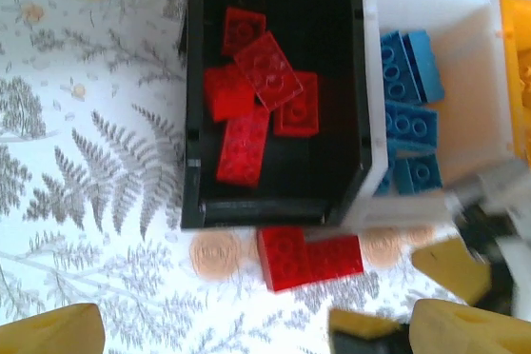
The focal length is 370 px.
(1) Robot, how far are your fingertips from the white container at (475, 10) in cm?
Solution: 31.8 centimeters.
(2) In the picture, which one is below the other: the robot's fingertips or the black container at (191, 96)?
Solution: The robot's fingertips.
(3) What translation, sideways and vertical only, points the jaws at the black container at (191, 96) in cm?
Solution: 3.6 centimeters to the left; 2.2 centimeters up.
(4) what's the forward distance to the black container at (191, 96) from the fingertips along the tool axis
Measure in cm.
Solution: 14.8 centimeters.
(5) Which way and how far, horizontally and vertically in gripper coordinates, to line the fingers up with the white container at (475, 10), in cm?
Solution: 17.8 centimeters to the right; 6.7 centimeters up.
